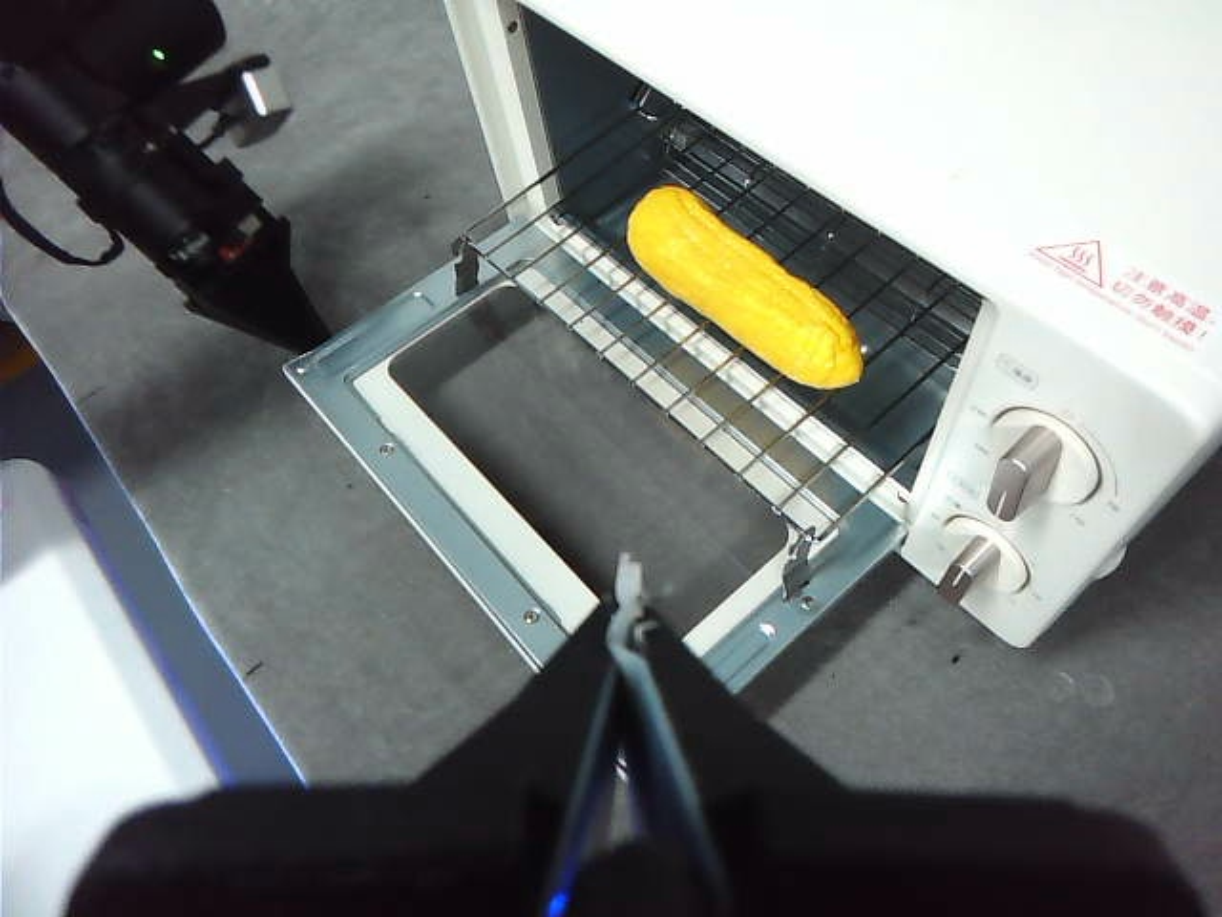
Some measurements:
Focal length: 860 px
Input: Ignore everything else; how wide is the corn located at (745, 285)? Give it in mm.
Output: 38 mm
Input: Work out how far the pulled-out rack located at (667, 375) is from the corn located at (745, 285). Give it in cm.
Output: 9.2 cm
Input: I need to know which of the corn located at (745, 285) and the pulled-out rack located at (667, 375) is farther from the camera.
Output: The pulled-out rack
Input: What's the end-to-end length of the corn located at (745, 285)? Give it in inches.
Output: 5.2 in
